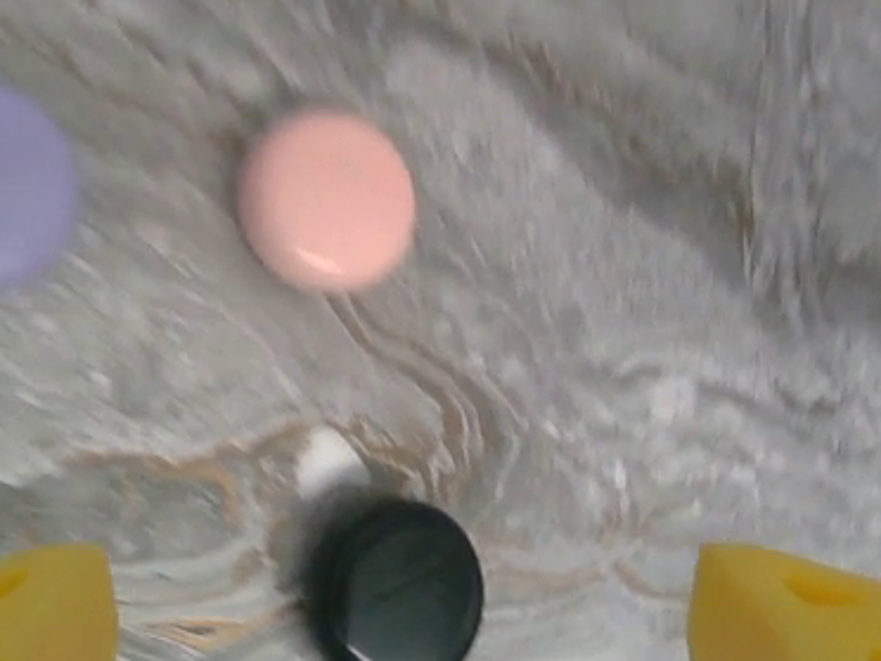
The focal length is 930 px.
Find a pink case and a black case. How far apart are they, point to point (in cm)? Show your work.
Pink case: pixel (328, 197), depth ≈ 23.9 cm
Black case: pixel (394, 595), depth ≈ 23.2 cm
Difference in the image plane ≈ 10.1 cm
Depth difference = 23.9 - 23.2 = 0.7 cm
Straight-line distance = √(difference in the image plane² + depth difference²) = √(10.1² + 0.7²) = 10.1 cm
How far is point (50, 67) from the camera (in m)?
0.229
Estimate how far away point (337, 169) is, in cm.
24.2
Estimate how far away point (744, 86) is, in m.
0.370
